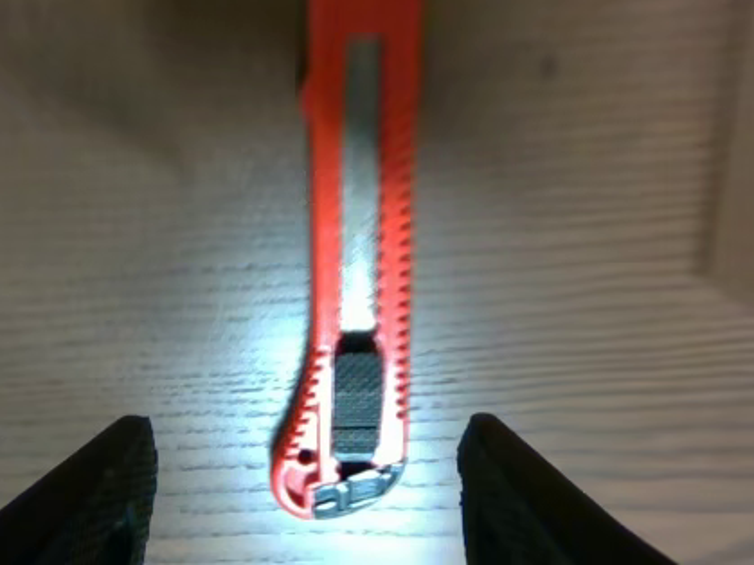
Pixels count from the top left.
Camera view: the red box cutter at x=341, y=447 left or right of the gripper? right
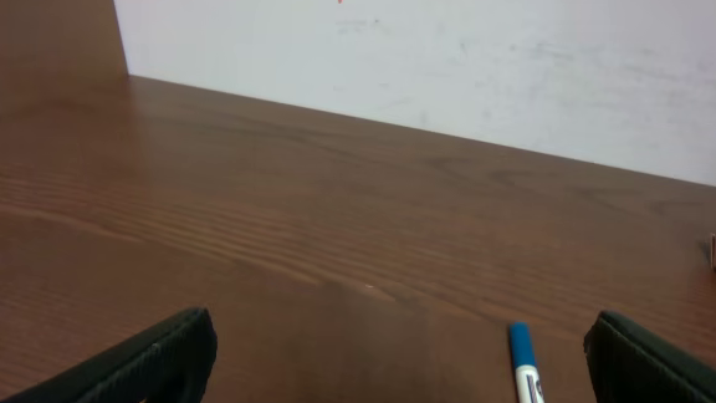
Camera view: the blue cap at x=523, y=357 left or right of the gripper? right
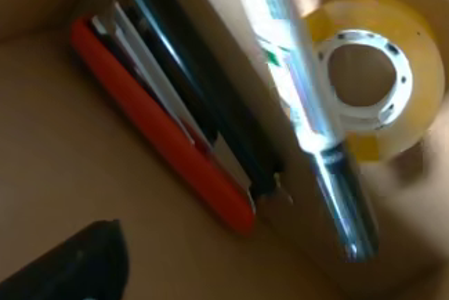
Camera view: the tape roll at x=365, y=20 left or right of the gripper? right
